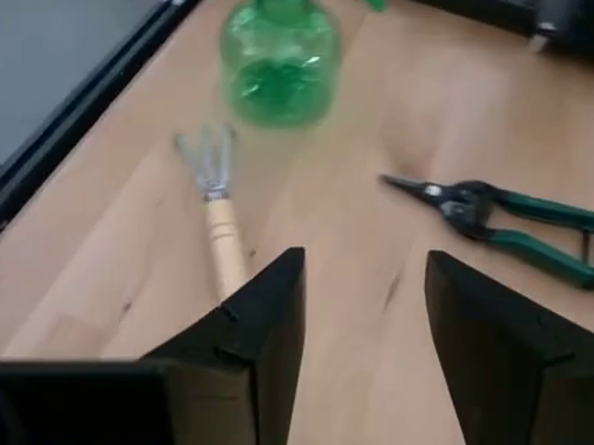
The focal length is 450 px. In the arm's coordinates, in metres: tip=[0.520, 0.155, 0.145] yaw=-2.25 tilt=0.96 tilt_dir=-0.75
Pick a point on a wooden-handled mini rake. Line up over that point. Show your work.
Wooden-handled mini rake: pixel (218, 210)
Where the gripper would land: (321, 392)
Error right in the picture: about -0.066 m
Error up in the picture: about 0.101 m
Picture right, in the arm's axes = (cos(yaw), sin(yaw)) = (cos(-2.25), sin(-2.25)) = (-0.628, -0.778)
Picture up, in the arm's axes = (-sin(yaw), cos(yaw)) = (0.778, -0.628)
Move = error right * picture right + error up * picture up = -0.066 * (-0.628, -0.778) + 0.101 * (0.778, -0.628) = (0.120, -0.012) m
New position = tip + move = (0.520, 0.155) + (0.120, -0.012) = (0.640, 0.143) m
Distance to move = sqrt(0.120^2 + (-0.012)^2) = 0.121 m
Lined up before moving (within 0.02 m)? 0.121 >= 0.02, so no
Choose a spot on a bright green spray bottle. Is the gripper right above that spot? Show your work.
Bright green spray bottle: pixel (279, 49)
Where the gripper would land: (321, 392)
Error right in the picture: about -0.034 m
Error up in the picture: about 0.197 m
Picture right, in the arm's axes = (cos(yaw), sin(yaw)) = (cos(-2.25), sin(-2.25)) = (-0.628, -0.778)
Picture up, in the arm's axes = (-sin(yaw), cos(yaw)) = (0.778, -0.628)
Move = error right * picture right + error up * picture up = -0.034 * (-0.628, -0.778) + 0.197 * (0.778, -0.628) = (0.175, -0.097) m
New position = tip + move = (0.520, 0.155) + (0.175, -0.097) = (0.695, 0.058) m
Distance to move = sqrt(0.175^2 + (-0.097)^2) = 0.200 m
Lined up (within 0.02 m)? 0.200 >= 0.02, so no
